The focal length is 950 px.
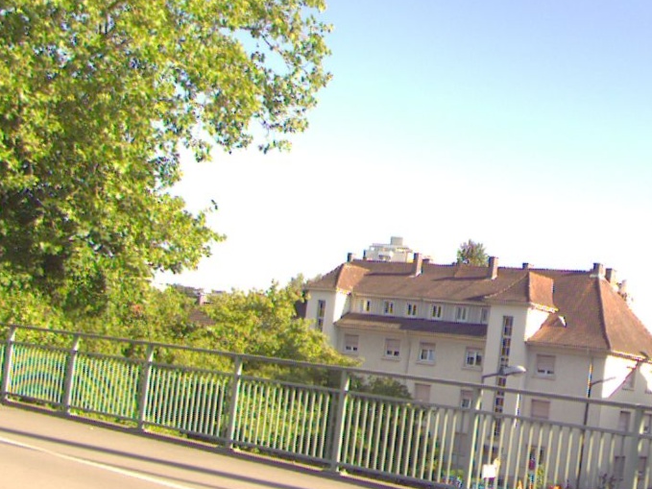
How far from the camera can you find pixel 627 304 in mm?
66712

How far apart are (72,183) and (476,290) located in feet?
162

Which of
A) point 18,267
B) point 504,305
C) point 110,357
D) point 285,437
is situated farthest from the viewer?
point 504,305

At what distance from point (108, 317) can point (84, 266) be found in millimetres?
1221

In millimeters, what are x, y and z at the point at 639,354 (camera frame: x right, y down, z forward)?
(20651, 6748, 60245)

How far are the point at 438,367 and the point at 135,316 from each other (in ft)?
145

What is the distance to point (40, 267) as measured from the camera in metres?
21.7

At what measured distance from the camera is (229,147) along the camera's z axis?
25191 millimetres

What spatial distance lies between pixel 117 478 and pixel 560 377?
52663mm

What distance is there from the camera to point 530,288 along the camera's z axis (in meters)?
63.0

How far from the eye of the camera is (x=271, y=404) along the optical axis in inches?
730

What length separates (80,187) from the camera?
22.2m

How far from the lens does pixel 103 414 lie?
15.8m

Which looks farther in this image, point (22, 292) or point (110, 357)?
point (22, 292)

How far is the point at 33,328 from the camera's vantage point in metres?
20.9

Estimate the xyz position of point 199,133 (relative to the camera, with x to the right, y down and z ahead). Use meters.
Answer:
(-2.49, -2.15, 21.28)

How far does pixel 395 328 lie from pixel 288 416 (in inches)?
2066

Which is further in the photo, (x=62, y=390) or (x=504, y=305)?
(x=504, y=305)

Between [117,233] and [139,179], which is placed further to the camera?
[139,179]

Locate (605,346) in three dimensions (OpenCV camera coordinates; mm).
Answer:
(17437, 5957, 57485)

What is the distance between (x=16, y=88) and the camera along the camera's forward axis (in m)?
17.6

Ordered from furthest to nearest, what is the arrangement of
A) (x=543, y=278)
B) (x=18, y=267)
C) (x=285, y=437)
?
(x=543, y=278) > (x=18, y=267) > (x=285, y=437)

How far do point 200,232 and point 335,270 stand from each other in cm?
5461
